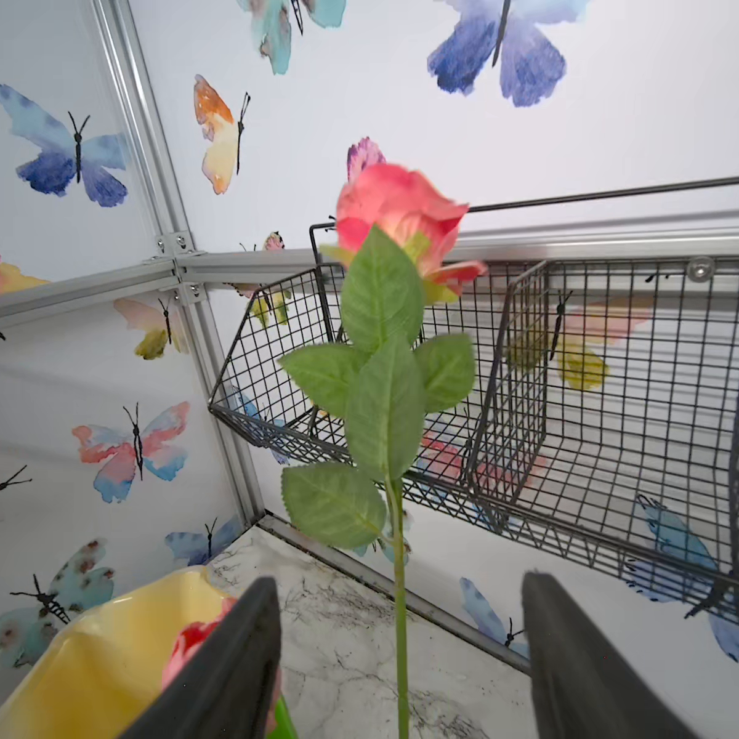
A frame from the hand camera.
side offset from the fingertips to the leaf at <333, 501>: 0.03 metres left
the leaf at <333, 501> depth along approach from fingertips: 0.07 metres
